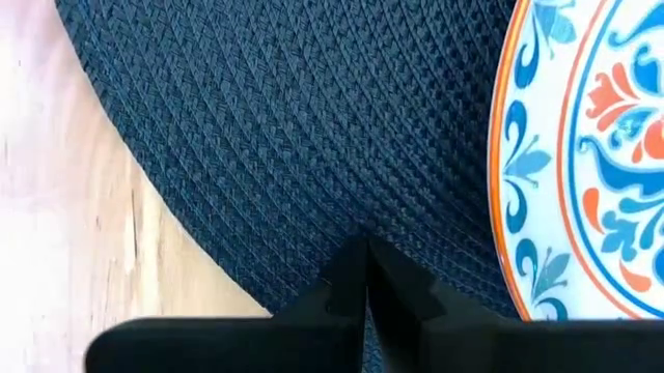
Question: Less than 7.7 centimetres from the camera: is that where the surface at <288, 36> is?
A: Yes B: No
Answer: B: No

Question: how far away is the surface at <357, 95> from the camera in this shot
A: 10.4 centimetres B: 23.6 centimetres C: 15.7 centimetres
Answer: A: 10.4 centimetres

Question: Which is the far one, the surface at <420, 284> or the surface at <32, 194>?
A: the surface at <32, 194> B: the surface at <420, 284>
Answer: A: the surface at <32, 194>

